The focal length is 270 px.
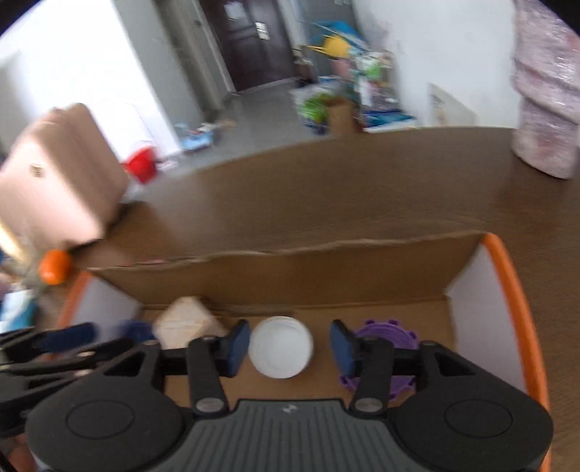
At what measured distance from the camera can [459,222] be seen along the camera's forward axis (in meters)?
0.216

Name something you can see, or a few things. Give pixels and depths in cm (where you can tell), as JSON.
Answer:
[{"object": "white cap", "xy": [281, 347], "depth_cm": 16.9}, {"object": "purple toothed cap", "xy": [386, 332]}]

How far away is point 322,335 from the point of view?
18.4cm

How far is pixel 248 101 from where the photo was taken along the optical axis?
10.797ft

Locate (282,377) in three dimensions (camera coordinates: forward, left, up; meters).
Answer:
(0.159, 0.006, -0.073)

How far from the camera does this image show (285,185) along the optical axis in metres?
0.316

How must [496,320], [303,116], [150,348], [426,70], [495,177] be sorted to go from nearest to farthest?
[150,348]
[496,320]
[495,177]
[426,70]
[303,116]

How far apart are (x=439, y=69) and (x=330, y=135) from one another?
1.194 meters

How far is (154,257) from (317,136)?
6.662 ft

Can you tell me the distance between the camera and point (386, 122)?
1.327 m

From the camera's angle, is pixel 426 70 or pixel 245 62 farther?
pixel 245 62

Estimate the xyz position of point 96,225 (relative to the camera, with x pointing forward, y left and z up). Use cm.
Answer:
(34.8, 31.1, 5.9)

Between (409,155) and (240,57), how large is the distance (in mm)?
4378

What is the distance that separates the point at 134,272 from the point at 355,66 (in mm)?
1849

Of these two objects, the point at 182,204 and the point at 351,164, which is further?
the point at 182,204

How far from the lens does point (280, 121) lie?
2469 mm

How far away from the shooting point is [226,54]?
3.209 meters

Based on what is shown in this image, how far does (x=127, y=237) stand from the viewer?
35.1 cm
